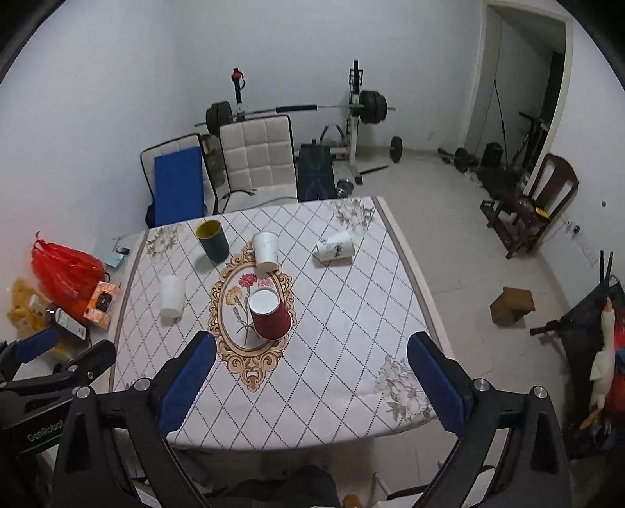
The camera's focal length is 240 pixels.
Question: Could you estimate how far pixel column 444, row 165 is from the camera, in m? Round it. Format: JSON
Answer: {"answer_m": 2.5}

Question: Could you estimate how far pixel column 426, row 173 is from the camera, in m? Round it. Format: JSON
Answer: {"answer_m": 2.4}

Question: Could you estimate how far pixel column 438, row 279 is from the camera, in m? Round it. Format: JSON
Answer: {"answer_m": 1.6}

Question: Could you estimate how far pixel column 120, row 232 is from the camera, in m? Round it. Format: JSON
Answer: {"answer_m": 0.9}

Question: Could you estimate how far pixel column 161, row 118 is from the camera, in m? Round it. Format: JSON
Answer: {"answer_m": 1.3}

Question: Could you estimate how far pixel column 329, row 211 is from the camera, in m? Round it. Format: JSON
Answer: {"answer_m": 0.8}

